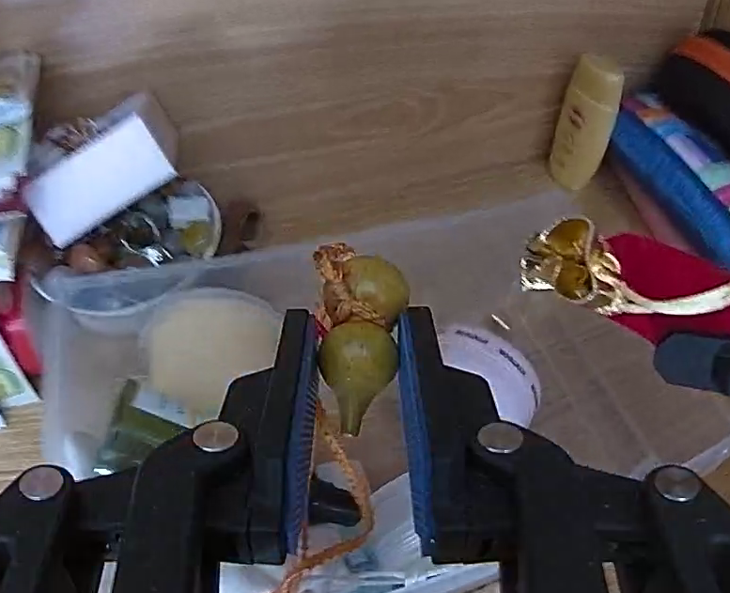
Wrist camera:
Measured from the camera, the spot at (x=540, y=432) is 28.2 centimetres away.
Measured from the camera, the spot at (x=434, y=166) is 40.3 centimetres away.
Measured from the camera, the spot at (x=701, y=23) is 38.9 centimetres away.
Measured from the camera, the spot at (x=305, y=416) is 9.7 centimetres away.
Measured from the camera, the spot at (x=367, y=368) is 11.4 centimetres away.
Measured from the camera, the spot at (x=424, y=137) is 38.0 centimetres away.
